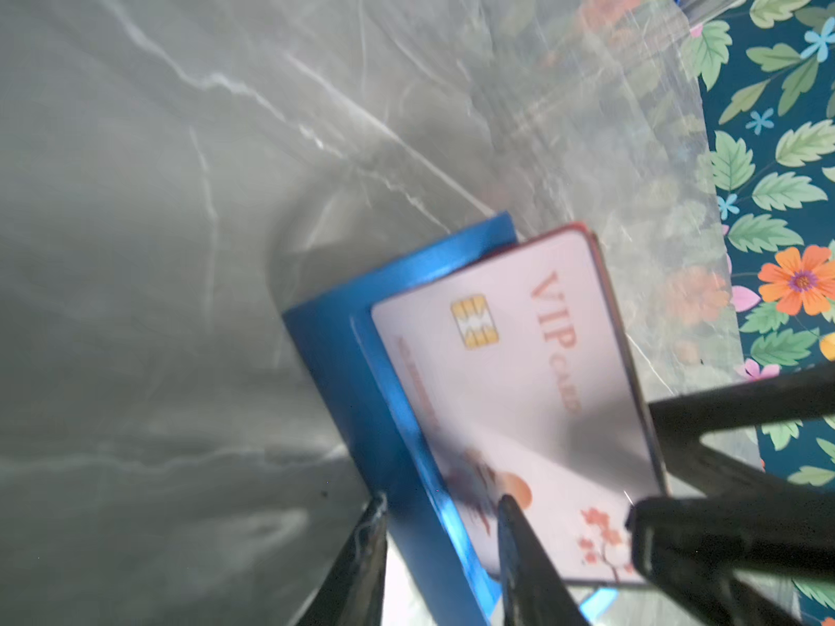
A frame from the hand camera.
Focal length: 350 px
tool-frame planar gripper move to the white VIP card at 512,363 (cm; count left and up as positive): -1, 4
